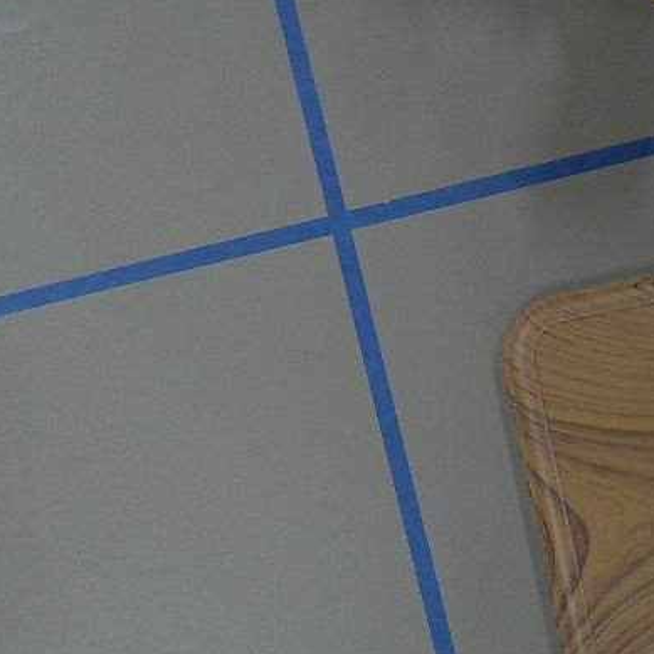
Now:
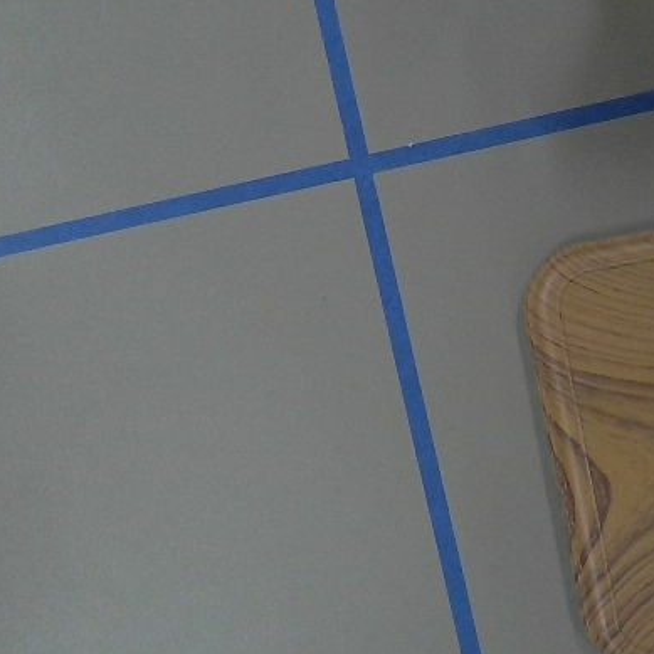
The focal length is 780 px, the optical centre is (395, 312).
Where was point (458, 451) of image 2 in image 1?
[439, 499]
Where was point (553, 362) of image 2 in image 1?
[530, 411]
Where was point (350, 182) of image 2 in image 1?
[329, 239]
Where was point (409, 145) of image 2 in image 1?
[385, 202]
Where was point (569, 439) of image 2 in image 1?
[547, 487]
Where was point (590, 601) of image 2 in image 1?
[572, 646]
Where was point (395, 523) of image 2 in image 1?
[380, 571]
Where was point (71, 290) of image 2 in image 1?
[59, 349]
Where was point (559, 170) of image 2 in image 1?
[531, 223]
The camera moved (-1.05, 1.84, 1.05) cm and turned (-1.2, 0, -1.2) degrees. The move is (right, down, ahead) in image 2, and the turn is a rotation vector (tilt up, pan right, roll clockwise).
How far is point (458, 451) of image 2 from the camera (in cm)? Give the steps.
Same point in image 1: (439, 499)
Lens distortion: small
Without the rotation = (439, 499) rotated by (1.2, 0, 1.2) degrees = (435, 483)
Parallax in y = 483 - 451 = 32 px
Pixels from centre = 483 - 312 = 171 px
Depth = (focal length · move down - pixels from centre · move ahead) / parallax = (780 · 1.84 - 171 · 1.05) / 32 = (1435.2 - 179.55) / 32 = 1255.65 / 32 = 39.2 cm
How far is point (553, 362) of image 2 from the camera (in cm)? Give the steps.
Same point in image 1: (530, 411)
Lens distortion: small
Without the rotation = (530, 411) rotated by (1.2, 0, 1.2) degrees = (528, 397)
Parallax in y = 397 - 362 = 35 px
Pixels from centre = 397 - 312 = 85 px
Depth = (focal length · move down - pixels from centre · move ahead) / parallax = (780 · 1.84 - 85 · 1.05) / 35 = (1435.2 - 89.25) / 35 = 1345.95 / 35 = 38.5 cm
